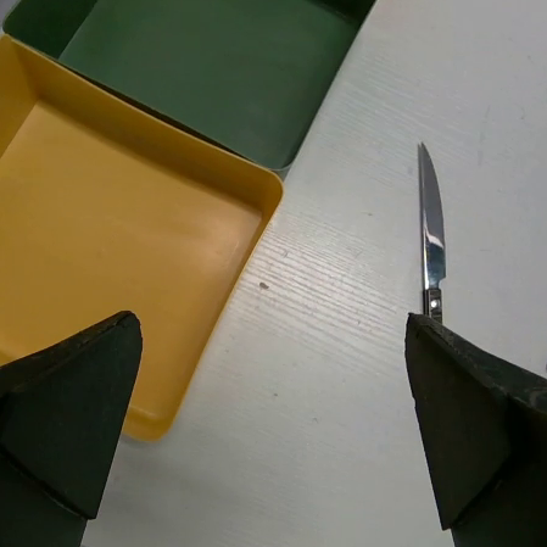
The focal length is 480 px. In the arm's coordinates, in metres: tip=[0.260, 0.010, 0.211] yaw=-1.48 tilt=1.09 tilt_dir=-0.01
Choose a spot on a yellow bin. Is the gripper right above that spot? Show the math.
Yellow bin: at (62, 210)
Going straight down, the gripper lands at: (225, 347)
Error right in the image ≈ -0.119 m
Error up in the image ≈ 0.094 m
Image right, in the arm's axes = (cos(yaw), sin(yaw)) = (cos(-1.48), sin(-1.48)) = (0.091, -0.996)
Image up, in the arm's axes = (-sin(yaw), cos(yaw)) = (0.996, 0.091)
Move = error right × image right + error up × image up = -0.119 × (0.091, -0.996) + 0.094 × (0.996, 0.091) = (0.083, 0.127) m
New position = tip + move = (0.260, 0.010) + (0.083, 0.127) = (0.343, 0.137) m
Distance to move = √(0.083² + 0.127²) = 0.152 m
Lined up (within 0.02 m)? 0.152 ≥ 0.02, so no
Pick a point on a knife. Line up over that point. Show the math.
Knife: at (434, 246)
Going straight down, the gripper lands at: (225, 347)
Error right in the image ≈ 0.162 m
Error up in the image ≈ 0.081 m
Image right, in the arm's axes = (cos(yaw), sin(yaw)) = (cos(-1.48), sin(-1.48)) = (0.091, -0.996)
Image up, in the arm's axes = (-sin(yaw), cos(yaw)) = (0.996, 0.091)
Move = error right × image right + error up × image up = 0.162 × (0.091, -0.996) + 0.081 × (0.996, 0.091) = (0.095, -0.154) m
New position = tip + move = (0.260, 0.010) + (0.095, -0.154) = (0.355, -0.144) m
Distance to move = √(0.095² + (-0.154)²) = 0.181 m
Already lined up (within 0.02 m)? 0.181 ≥ 0.02, so no
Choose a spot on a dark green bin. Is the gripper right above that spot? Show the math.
Dark green bin: at (228, 55)
Going straight down, the gripper lands at: (225, 347)
Error right in the image ≈ -0.006 m
Error up in the image ≈ 0.228 m
Image right, in the arm's axes = (cos(yaw), sin(yaw)) = (cos(-1.48), sin(-1.48)) = (0.091, -0.996)
Image up, in the arm's axes = (-sin(yaw), cos(yaw)) = (0.996, 0.091)
Move = error right × image right + error up × image up = -0.006 × (0.091, -0.996) + 0.228 × (0.996, 0.091) = (0.227, 0.027) m
New position = tip + move = (0.260, 0.010) + (0.227, 0.027) = (0.487, 0.037) m
Distance to move = √(0.227² + 0.027²) = 0.229 m
Lined up (within 0.02 m)? 0.229 ≥ 0.02, so no
